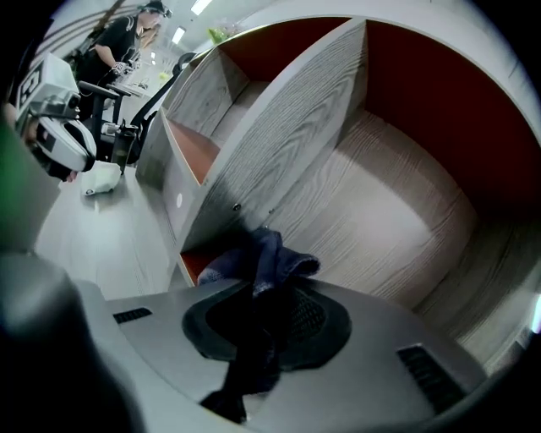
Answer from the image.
the divider seen at [287, 143] distance from viewpoint ... 9.6 cm
the cloth seen at [265, 254] depth from viewpoint ... 10.5 cm
the spot at [328, 286] camera range ... 7.7 cm
closer one (the spot at [364, 183], the spot at [166, 264]) ... the spot at [364, 183]
